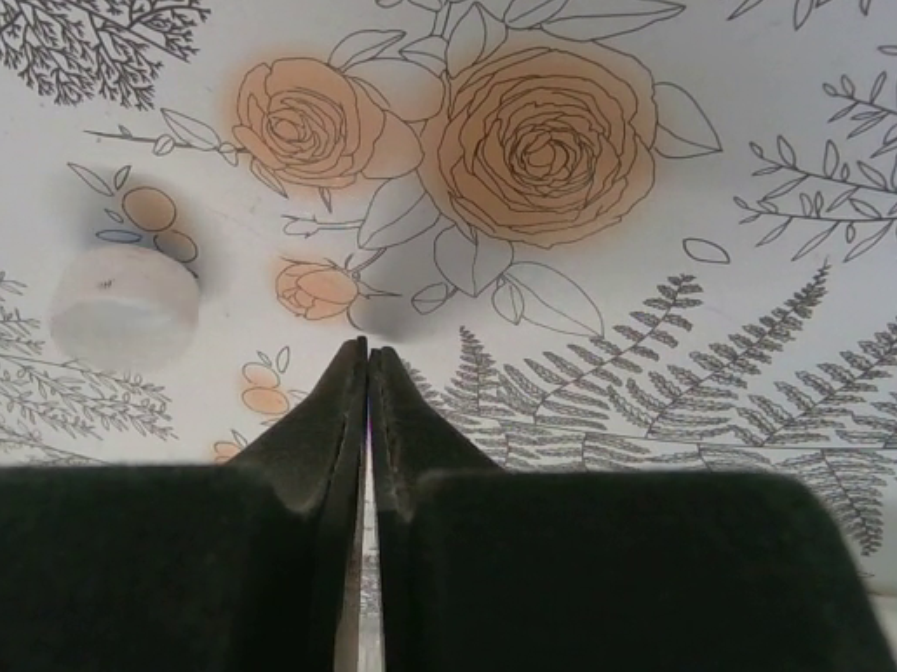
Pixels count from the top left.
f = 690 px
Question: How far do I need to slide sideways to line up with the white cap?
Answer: Left 0.05m

